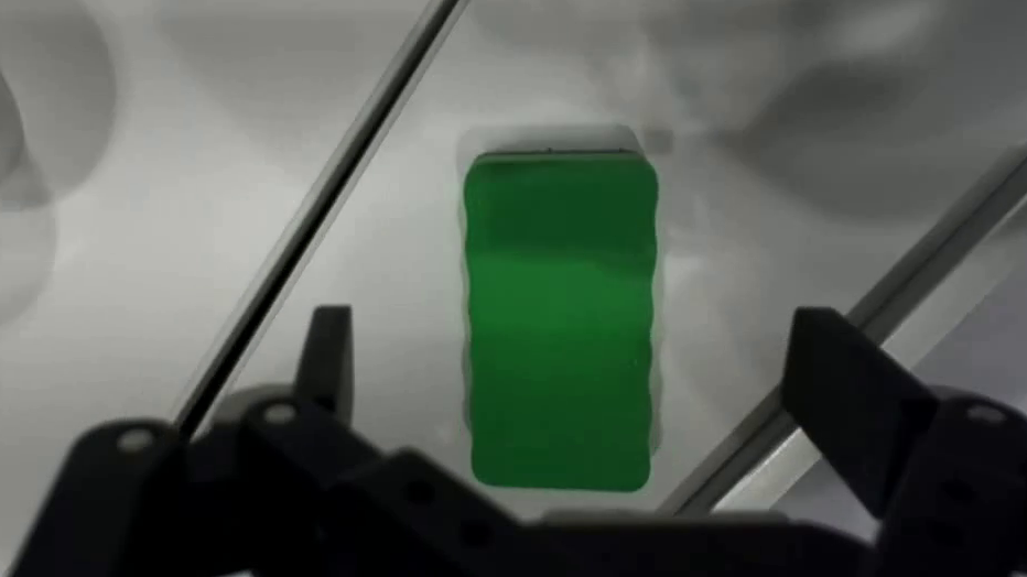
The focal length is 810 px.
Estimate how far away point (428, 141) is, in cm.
25.9
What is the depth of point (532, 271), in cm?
24.7
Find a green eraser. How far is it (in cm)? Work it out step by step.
Position in the image: (562, 207)
Edge pixels: (560, 153), (560, 487)
Size in pixels = 487 - 153 = 334 px
True size ≈ 10.8 cm
Depth = focal length * true size / size in pixels = 810 * 10.8 / 334 = 26.2 cm
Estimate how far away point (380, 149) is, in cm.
26.2
